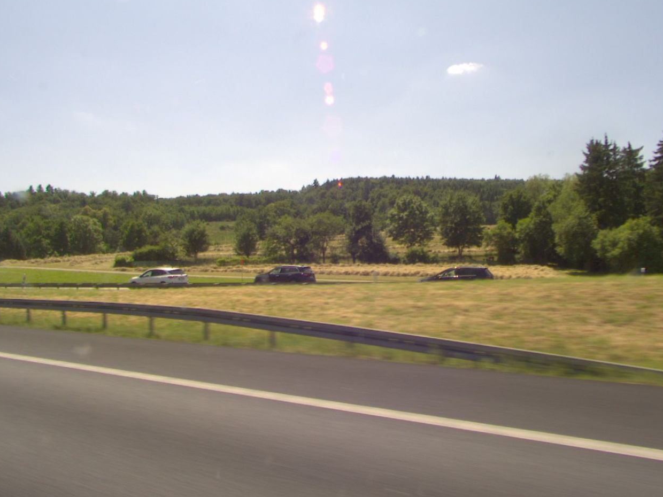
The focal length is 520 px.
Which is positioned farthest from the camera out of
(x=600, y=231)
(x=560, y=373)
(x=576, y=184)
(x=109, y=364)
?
(x=576, y=184)

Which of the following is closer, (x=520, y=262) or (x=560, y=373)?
(x=560, y=373)

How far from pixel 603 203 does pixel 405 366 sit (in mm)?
63700

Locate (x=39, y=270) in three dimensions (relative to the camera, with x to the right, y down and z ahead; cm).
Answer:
(-4145, 303, 7582)

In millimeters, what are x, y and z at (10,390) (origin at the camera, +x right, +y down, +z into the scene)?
(-4142, 1776, 6826)

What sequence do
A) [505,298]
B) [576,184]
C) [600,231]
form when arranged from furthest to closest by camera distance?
[576,184] > [600,231] > [505,298]

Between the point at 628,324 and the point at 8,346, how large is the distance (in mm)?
13450

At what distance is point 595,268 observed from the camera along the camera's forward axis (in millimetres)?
67087

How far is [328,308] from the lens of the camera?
15881 mm

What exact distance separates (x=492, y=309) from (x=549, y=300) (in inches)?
60.0

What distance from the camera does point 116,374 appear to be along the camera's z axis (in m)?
7.88

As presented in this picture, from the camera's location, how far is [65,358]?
31.3 ft

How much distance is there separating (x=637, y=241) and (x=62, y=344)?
178 ft

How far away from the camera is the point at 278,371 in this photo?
26.9 feet

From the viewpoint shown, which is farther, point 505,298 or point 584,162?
point 584,162

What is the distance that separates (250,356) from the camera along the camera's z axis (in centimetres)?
973

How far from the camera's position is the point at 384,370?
27.3ft

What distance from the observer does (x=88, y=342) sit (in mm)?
11709

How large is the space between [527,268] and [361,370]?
229 feet

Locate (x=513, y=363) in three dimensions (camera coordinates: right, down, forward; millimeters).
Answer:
(2973, 1802, 8436)

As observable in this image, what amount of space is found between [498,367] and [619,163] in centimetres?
6583

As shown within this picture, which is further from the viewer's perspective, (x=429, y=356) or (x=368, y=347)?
(x=368, y=347)

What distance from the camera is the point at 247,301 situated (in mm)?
18012
